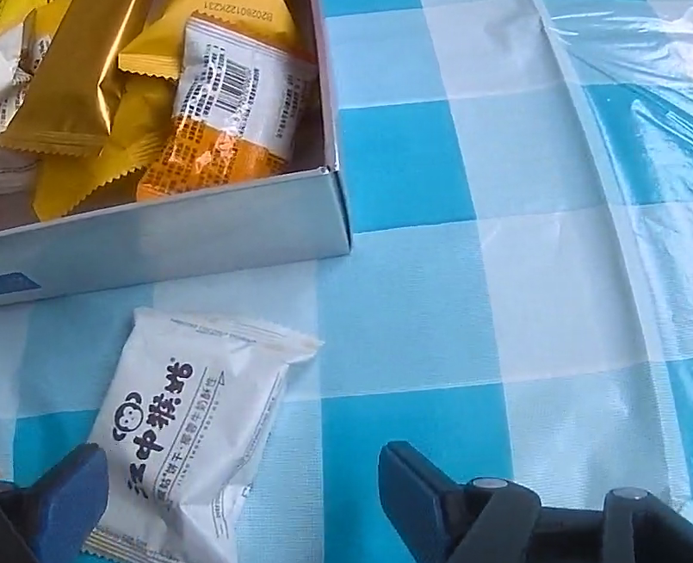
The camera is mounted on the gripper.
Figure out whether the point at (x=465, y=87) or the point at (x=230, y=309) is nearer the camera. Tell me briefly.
The point at (x=230, y=309) is closest.

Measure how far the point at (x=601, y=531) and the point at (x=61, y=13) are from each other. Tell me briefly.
Looks like 25.4 cm.

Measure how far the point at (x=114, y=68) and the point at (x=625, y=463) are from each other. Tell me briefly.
It's about 20.8 cm.

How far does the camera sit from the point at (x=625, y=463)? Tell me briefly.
Maybe 17.3 cm.

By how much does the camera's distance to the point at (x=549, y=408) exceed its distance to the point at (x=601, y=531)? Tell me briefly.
Estimated 10.2 cm.

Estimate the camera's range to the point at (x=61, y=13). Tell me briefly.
22.6 cm from the camera.

